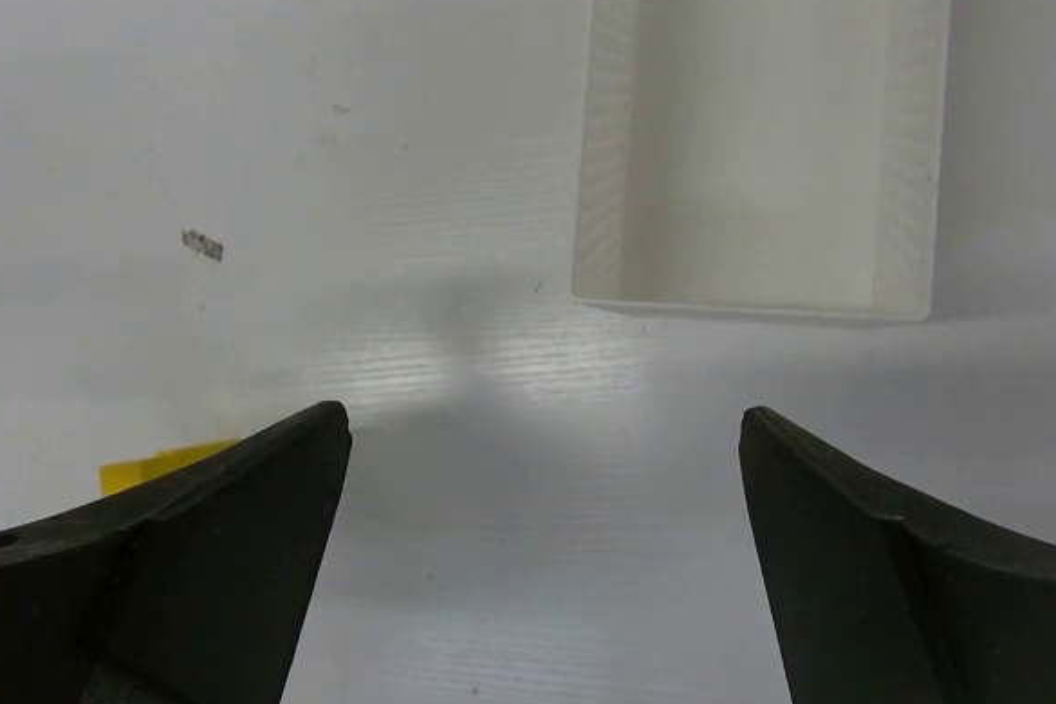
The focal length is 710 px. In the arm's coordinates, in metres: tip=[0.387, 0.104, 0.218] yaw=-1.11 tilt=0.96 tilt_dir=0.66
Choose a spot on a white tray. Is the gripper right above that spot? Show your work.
White tray: pixel (766, 65)
Where the gripper would land: (669, 394)
Gap right in the image ~ 0.048 m
Gap up in the image ~ 0.155 m
Image right, in the arm's axes = (cos(yaw), sin(yaw)) = (cos(-1.11), sin(-1.11)) = (0.445, -0.896)
Image up, in the arm's axes = (-sin(yaw), cos(yaw)) = (0.896, 0.445)
Move = gap right * image right + gap up * image up = 0.048 * (0.445, -0.896) + 0.155 * (0.896, 0.445) = (0.160, 0.026) m
Target = tip + move = (0.387, 0.104) + (0.160, 0.026) = (0.547, 0.130) m
Distance to move = sqrt(0.160**2 + 0.026**2) = 0.162 m
Lined up (within 0.02 m)? 0.162 >= 0.02, so no
